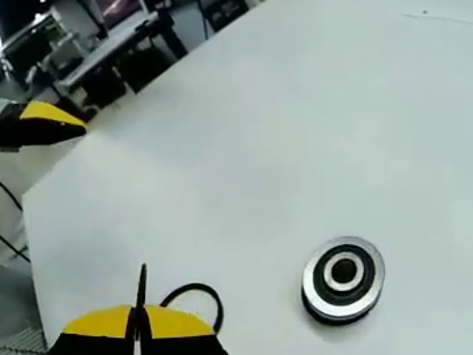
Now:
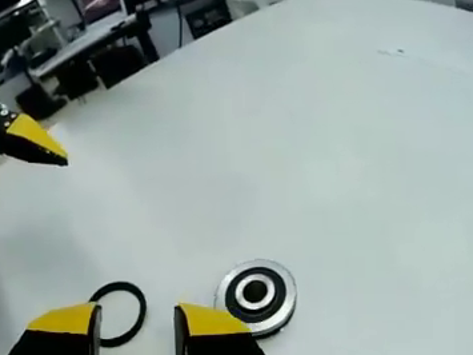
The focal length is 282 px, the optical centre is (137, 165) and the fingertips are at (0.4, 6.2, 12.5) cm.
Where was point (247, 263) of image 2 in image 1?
[332, 241]
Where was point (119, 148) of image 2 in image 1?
[161, 146]
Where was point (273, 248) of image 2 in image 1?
[350, 225]
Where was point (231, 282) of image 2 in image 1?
[318, 262]
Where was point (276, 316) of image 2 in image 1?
[366, 298]
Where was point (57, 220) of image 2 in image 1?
[108, 226]
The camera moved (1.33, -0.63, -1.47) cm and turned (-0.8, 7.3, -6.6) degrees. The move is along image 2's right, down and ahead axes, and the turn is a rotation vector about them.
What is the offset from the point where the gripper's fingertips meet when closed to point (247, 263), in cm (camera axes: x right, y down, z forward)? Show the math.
Match in image 1: (332, 241)
Lens distortion: too large to triangulate
Depth ≈ 13.6 cm
Right of the camera ≈ 5.8 cm
Down from the camera ≈ 5.2 cm
From the fingertips = (right, down, depth) − fingertips = (5.8, 5.2, 13.6) − (0.4, 6.2, 12.5) = (5.4, -1.0, 1.1) cm
Between the fingers? no
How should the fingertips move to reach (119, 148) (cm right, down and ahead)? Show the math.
Match in image 1: (161, 146)
Lens distortion: small
Without the rotation = (161, 146) rotated by (0.8, -7.3, 6.6) degrees = (127, 143)
Shift in x = 127 − 119 = 8 px, too small to triangulate
Depth ≈ 34.2 cm
Right of the camera = (x − centre x) × depth ÷ focal length = (119 − 137) × 34.2 ÷ 282 = -2.2 cm
Down from the camera = (y − centre y) × depth ÷ focal length = (148 − 165) × 34.2 ÷ 282 = -2.1 cm
From the fingertips = (right, down, depth) − fingertips = (-2.2, -2.1, 34.2) − (0.4, 6.2, 12.5) = (-2.6, -8.3, 21.7) cm
Between the fingers? no
